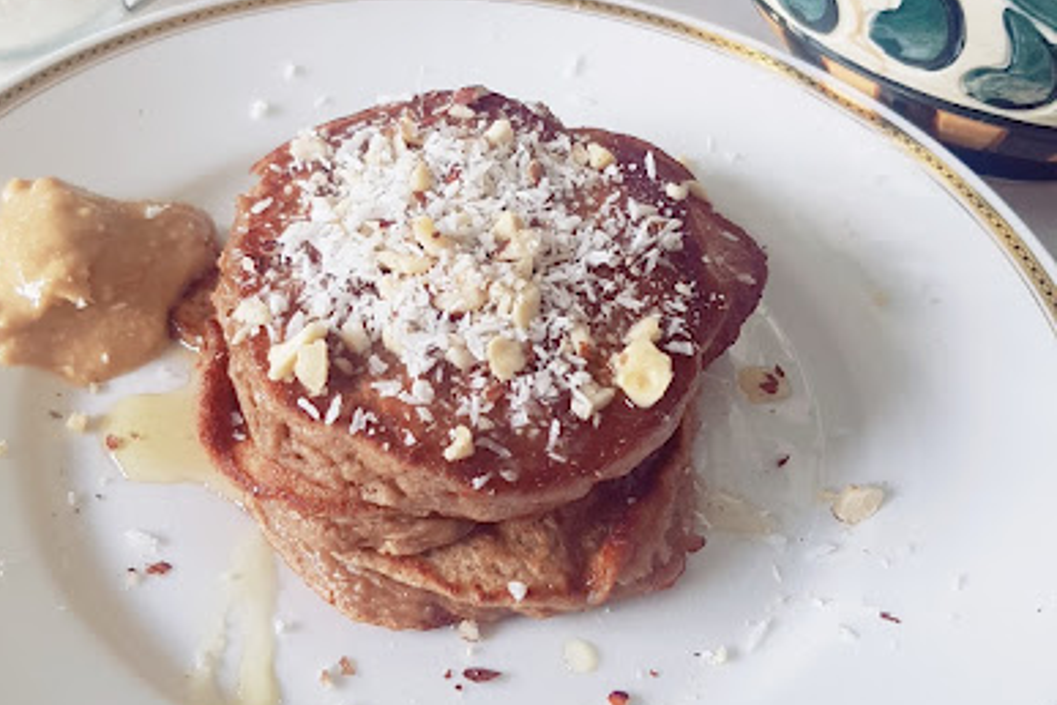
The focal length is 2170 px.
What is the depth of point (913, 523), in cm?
46.2
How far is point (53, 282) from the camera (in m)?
0.485
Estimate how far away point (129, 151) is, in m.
0.531
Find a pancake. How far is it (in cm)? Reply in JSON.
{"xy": [468, 356], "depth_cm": 45.4}
